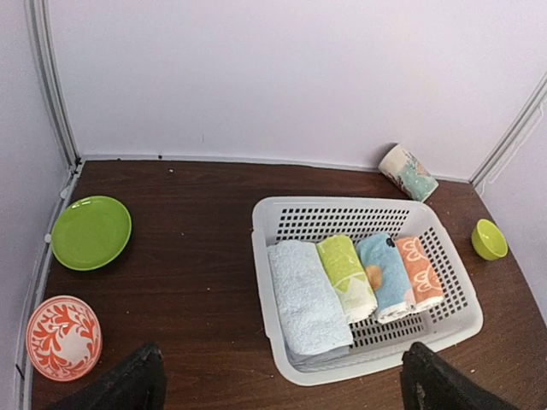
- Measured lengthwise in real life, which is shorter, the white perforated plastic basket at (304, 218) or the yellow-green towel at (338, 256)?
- The yellow-green towel.
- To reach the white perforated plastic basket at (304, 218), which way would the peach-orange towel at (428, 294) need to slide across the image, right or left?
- Left.
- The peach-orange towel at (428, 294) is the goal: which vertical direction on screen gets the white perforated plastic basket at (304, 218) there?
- Down.
